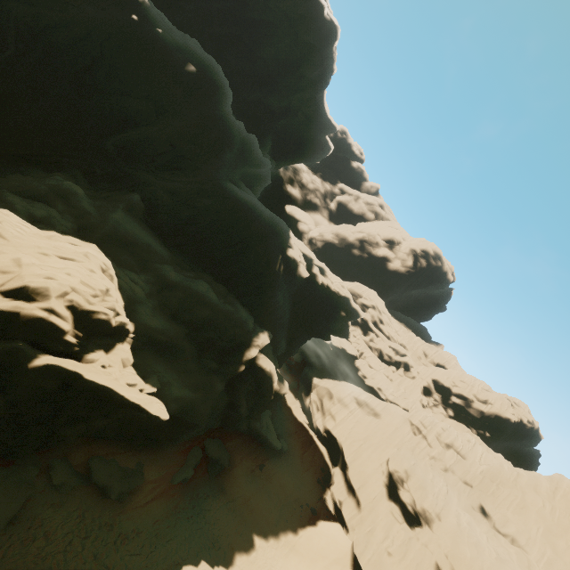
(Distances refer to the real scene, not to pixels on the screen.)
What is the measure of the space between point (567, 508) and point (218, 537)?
3501 centimetres

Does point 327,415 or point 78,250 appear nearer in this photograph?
point 78,250

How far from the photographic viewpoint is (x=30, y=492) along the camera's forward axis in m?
14.9

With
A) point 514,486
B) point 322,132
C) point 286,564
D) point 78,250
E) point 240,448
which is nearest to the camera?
point 78,250

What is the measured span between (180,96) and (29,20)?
9037mm

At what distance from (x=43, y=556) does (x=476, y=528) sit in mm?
34848

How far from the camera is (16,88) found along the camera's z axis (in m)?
18.3

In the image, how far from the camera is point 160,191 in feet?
86.4

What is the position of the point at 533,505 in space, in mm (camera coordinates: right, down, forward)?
(25480, 22563, 29172)

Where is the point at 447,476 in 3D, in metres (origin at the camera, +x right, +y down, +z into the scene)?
(19.80, 23.38, 34.72)

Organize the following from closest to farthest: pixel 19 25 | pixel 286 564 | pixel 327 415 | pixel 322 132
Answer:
pixel 19 25 < pixel 286 564 < pixel 327 415 < pixel 322 132

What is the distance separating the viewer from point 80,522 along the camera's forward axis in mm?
15883

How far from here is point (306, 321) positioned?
38.8 m

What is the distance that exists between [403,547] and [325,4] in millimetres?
62651

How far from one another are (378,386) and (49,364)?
4624cm

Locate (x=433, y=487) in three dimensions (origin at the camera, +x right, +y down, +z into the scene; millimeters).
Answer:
(15975, 21828, 30703)

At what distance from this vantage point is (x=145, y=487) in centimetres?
1941

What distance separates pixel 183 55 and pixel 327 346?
45.1 m

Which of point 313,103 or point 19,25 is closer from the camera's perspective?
point 19,25

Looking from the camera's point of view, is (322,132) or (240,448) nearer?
(240,448)

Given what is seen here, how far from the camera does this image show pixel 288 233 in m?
33.3

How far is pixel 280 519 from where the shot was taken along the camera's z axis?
2769 centimetres

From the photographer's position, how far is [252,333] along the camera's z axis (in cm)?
2644
